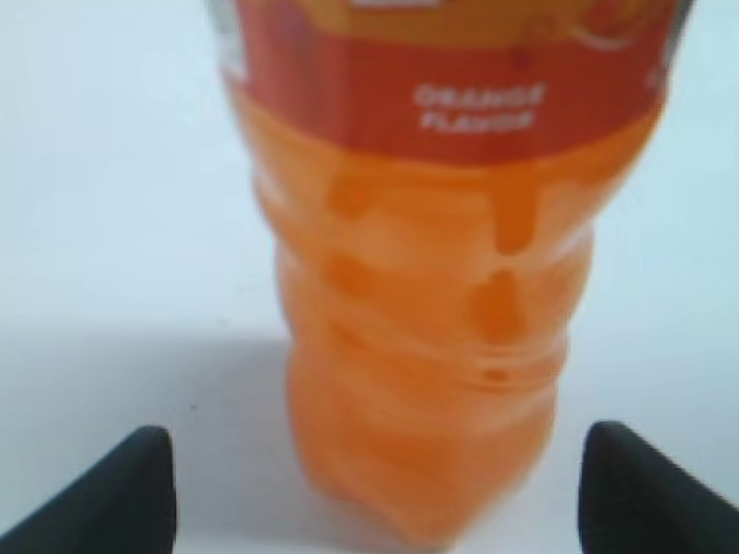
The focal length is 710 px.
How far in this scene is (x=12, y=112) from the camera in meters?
0.259

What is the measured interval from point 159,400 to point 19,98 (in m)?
0.149

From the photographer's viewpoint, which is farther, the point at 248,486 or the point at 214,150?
the point at 214,150

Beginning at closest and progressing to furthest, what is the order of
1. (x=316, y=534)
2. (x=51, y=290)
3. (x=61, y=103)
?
(x=316, y=534)
(x=51, y=290)
(x=61, y=103)

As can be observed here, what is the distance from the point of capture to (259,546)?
0.159 metres

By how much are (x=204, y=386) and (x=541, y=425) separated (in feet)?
0.278

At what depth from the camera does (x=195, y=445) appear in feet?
0.572

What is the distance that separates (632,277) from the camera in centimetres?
21.2

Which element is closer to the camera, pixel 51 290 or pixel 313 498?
pixel 313 498

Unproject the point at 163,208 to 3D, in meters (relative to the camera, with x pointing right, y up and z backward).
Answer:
(-0.066, 0.022, -0.228)

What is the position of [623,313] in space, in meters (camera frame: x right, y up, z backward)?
(0.071, -0.010, -0.203)

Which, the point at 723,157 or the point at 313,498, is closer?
the point at 313,498

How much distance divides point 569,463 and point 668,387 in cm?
3.6

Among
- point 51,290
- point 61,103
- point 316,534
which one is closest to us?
point 316,534

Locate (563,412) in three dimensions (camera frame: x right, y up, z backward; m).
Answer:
(0.049, -0.034, -0.183)

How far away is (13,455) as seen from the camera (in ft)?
0.567

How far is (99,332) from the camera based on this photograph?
0.196 metres

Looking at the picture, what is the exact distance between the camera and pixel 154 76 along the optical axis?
276mm

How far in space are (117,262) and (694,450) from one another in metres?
0.165

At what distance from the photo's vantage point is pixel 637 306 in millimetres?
205

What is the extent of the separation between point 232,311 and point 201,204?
4.7 cm

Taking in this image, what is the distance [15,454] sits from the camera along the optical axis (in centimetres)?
17.3

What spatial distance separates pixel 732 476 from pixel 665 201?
0.094m
